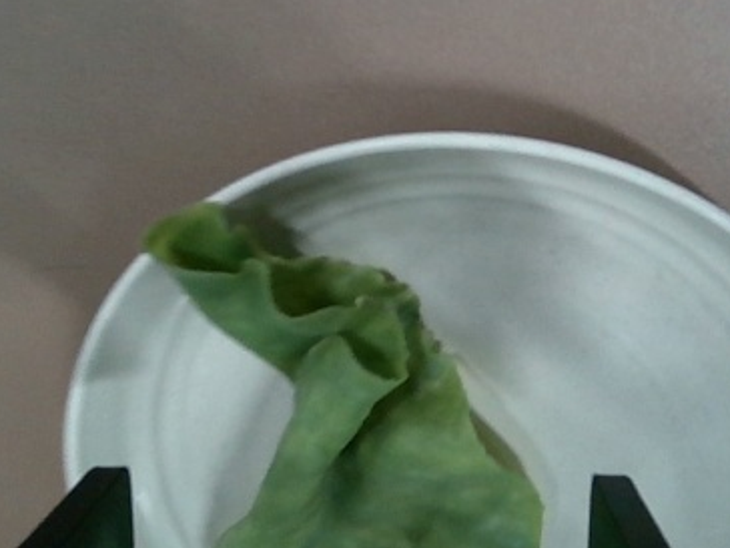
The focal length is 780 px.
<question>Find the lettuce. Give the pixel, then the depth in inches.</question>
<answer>(366, 470), 7 inches</answer>
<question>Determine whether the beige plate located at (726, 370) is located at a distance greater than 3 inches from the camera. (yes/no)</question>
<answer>yes</answer>
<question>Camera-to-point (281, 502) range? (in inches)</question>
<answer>around 7 inches</answer>
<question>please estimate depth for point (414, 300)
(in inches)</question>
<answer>around 7 inches</answer>
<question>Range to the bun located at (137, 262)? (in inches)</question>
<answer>not in frame</answer>
